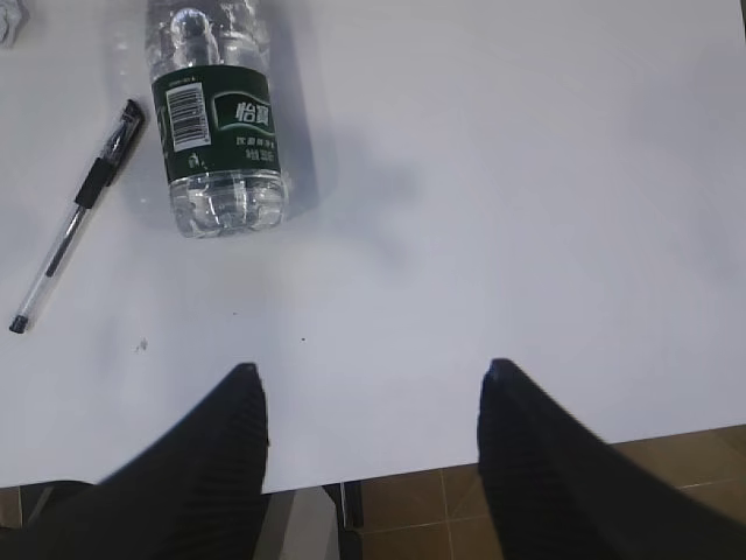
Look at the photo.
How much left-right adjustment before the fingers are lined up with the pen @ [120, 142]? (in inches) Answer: left 5.6 in
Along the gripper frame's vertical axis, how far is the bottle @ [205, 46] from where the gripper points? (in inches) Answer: up 2.0 in
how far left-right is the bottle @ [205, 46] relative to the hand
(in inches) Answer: left 3.1 in
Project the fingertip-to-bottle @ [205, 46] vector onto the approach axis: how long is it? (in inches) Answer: about 8.4 in
